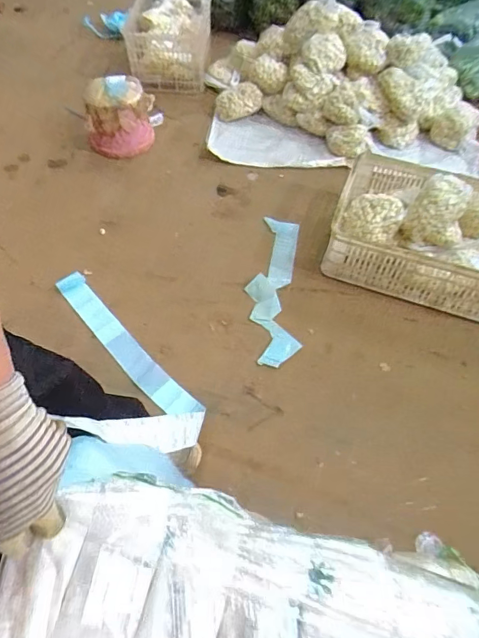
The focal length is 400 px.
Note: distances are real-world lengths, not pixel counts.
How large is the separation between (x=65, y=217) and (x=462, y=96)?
63.54 inches

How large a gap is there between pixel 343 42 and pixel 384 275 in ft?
3.331

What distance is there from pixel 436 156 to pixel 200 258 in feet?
3.520

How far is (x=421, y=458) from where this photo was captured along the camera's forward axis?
92.3 cm

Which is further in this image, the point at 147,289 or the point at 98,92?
the point at 98,92

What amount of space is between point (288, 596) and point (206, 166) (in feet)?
4.531

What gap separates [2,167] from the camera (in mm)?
1444

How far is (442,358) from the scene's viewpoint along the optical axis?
105.4cm

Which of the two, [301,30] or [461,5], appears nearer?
[301,30]

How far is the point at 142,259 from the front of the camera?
1.241 m

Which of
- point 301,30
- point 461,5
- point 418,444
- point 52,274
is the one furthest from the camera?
point 461,5

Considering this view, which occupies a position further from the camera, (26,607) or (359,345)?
(359,345)

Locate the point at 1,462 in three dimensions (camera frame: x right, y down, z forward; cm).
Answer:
(-17.7, 10.7, 30.0)

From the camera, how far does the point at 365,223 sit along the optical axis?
44.68 inches

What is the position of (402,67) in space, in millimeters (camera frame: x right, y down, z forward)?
(615, -954, 1522)

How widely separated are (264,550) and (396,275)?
929 mm

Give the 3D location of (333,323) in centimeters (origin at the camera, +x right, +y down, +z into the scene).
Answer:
(26.2, 1.2, 111.5)

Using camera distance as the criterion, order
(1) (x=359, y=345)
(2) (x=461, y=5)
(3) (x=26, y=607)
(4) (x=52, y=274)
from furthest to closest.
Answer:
(2) (x=461, y=5), (4) (x=52, y=274), (1) (x=359, y=345), (3) (x=26, y=607)

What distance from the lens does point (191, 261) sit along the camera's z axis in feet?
4.043

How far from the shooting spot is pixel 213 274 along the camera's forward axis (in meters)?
1.201

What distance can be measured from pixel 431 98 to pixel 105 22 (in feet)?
5.362

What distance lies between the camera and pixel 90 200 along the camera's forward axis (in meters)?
1.390
